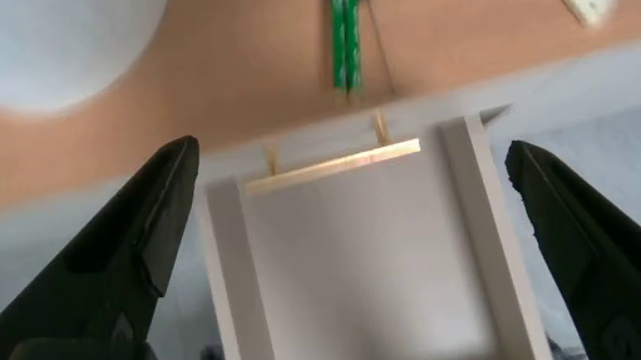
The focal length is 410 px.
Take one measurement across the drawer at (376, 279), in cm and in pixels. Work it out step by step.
Actual size ≈ 37.1 cm
Endpoints: (219, 319), (517, 245)
Apparent size = √((517 − 219)² + (319 − 245)²) = 307 px
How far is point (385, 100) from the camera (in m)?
0.210
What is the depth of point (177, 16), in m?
0.228
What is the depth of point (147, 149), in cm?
22.1
